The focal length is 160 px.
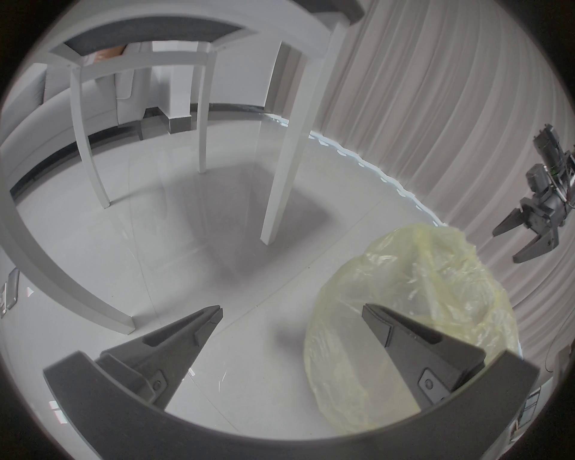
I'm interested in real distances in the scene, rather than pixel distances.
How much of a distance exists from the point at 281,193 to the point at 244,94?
1894 millimetres

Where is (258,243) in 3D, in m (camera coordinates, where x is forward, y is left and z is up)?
(0.359, 0.069, -0.028)

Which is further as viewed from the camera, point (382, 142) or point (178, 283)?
point (382, 142)

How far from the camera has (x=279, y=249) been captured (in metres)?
0.364

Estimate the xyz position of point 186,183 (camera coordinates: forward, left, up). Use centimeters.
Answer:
(43.0, 32.6, 15.3)

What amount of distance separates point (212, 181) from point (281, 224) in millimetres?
279

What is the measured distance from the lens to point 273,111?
1584 mm

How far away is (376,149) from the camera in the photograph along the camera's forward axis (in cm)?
108.2

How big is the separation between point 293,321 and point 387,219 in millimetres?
613

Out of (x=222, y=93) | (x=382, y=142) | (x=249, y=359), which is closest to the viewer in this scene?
(x=249, y=359)

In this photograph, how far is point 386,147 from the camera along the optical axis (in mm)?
1043

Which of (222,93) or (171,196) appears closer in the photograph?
(171,196)

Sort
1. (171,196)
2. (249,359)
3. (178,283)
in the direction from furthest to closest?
(171,196), (178,283), (249,359)

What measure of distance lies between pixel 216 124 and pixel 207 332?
1308mm

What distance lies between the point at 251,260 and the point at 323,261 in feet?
0.571

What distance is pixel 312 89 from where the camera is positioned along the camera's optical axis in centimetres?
14.7

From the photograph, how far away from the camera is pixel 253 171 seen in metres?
0.580

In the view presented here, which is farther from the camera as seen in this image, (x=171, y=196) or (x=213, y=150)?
(x=213, y=150)

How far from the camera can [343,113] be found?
1138 mm

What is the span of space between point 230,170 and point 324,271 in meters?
0.483

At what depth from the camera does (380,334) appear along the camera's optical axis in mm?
66

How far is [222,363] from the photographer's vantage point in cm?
18.4

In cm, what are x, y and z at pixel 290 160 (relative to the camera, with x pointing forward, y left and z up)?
(21.7, -0.4, 10.5)
